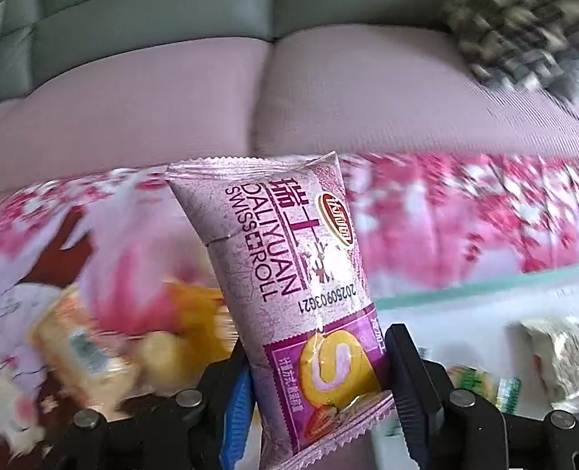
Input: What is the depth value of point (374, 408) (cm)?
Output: Roughly 9.4 centimetres.
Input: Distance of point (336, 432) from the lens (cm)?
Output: Depth: 9.1 centimetres.
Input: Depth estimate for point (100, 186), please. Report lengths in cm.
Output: About 37.0 centimetres from the camera.
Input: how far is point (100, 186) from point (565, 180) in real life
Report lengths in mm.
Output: Approximately 565 millimetres.
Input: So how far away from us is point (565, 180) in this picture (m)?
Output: Approximately 0.329 metres.
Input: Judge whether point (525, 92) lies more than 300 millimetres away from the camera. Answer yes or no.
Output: yes
